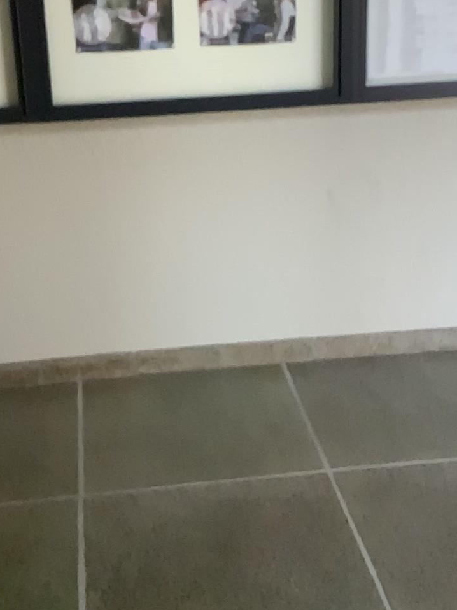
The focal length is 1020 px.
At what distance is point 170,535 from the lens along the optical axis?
261 centimetres

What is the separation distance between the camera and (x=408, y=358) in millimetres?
3446

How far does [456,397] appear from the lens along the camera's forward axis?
3218 mm

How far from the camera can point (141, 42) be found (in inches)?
119

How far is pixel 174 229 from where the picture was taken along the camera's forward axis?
327 centimetres

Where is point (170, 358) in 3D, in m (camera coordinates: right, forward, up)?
(-0.19, 3.41, -0.17)

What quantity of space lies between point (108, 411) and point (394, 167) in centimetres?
119

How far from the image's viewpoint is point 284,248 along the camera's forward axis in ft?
11.0

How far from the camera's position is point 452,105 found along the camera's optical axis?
3238mm

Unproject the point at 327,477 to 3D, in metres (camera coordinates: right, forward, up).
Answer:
(0.27, 2.83, -0.46)

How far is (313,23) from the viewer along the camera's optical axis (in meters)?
3.06

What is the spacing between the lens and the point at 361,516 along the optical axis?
8.76 ft

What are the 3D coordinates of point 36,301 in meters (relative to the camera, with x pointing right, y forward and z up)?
(-0.62, 3.30, 0.01)
